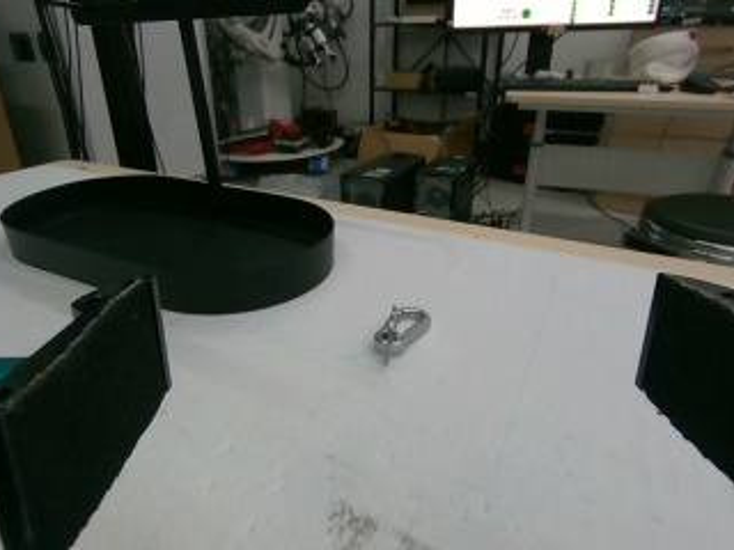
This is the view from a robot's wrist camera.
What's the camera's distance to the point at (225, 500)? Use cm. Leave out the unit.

18.9

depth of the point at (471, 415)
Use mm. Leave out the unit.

233

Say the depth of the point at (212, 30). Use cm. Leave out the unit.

276.0

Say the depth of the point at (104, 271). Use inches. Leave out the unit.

12.9

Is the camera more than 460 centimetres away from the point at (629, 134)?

no

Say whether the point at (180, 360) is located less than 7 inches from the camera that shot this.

no

